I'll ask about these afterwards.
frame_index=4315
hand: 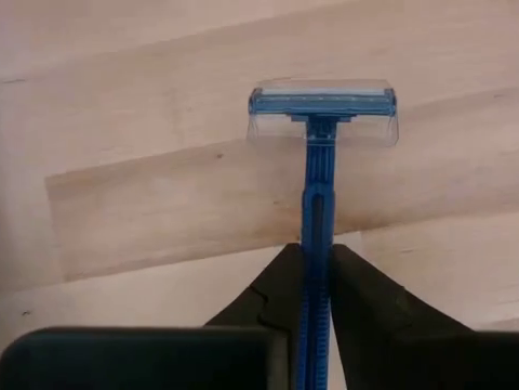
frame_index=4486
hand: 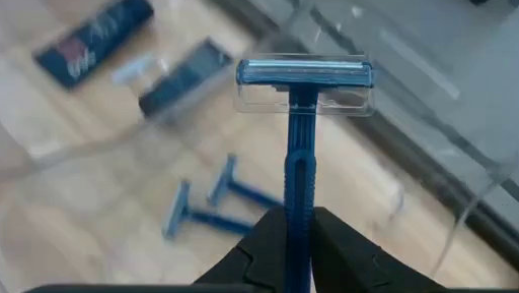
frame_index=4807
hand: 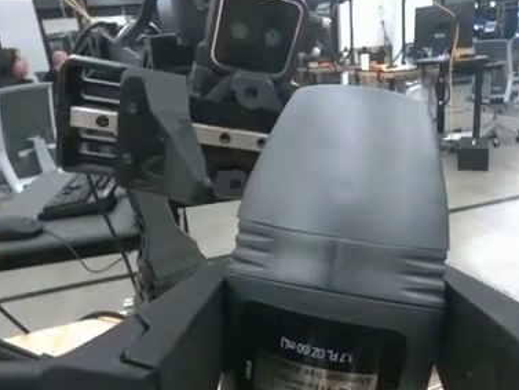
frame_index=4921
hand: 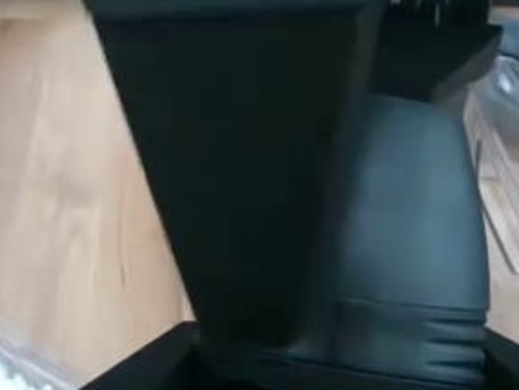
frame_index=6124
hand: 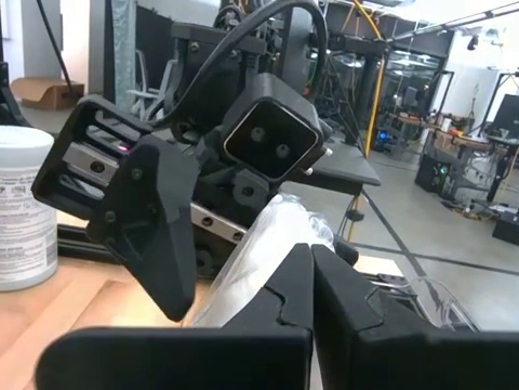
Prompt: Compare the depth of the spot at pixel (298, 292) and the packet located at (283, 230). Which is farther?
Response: packet located at (283, 230)

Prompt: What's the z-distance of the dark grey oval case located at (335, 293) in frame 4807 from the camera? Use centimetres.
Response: 7.9

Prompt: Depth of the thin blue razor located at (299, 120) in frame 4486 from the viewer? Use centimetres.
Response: 10.7

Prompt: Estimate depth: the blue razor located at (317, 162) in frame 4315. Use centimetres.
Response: 10.6

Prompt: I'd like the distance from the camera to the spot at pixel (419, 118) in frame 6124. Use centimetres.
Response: 548.9

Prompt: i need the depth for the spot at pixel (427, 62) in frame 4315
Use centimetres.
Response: 13.8

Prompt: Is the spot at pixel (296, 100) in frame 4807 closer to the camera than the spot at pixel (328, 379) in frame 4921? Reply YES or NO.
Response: NO

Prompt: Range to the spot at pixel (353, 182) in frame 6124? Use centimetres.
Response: 93.5

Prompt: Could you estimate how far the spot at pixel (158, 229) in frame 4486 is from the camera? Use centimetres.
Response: 23.9

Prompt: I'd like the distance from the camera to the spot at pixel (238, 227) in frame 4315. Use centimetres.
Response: 14.5

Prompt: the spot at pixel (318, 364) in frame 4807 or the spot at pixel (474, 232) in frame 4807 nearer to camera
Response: spot at pixel (318, 364) in frame 4807

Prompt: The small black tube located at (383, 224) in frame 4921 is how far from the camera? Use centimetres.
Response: 8.2

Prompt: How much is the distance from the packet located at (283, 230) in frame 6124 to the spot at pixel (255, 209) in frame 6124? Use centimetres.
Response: 7.0

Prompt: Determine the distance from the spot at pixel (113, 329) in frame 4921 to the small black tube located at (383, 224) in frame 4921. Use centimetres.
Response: 24.5

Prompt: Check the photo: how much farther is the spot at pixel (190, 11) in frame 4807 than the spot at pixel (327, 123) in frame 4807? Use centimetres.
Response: 19.8

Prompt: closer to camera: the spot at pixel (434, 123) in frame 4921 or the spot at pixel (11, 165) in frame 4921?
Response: spot at pixel (434, 123) in frame 4921

